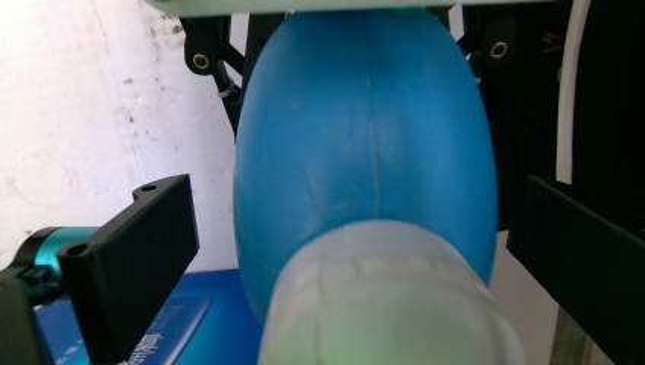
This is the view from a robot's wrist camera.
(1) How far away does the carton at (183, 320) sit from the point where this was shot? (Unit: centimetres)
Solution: about 24.6 cm
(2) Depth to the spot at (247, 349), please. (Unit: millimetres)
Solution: about 212 mm
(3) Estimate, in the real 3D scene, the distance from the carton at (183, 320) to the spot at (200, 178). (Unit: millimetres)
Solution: about 116 mm
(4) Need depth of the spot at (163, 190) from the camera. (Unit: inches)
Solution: about 3.4 in
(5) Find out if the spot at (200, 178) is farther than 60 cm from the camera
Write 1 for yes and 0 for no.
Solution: 0
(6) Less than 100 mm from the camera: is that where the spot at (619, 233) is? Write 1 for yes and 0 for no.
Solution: 1
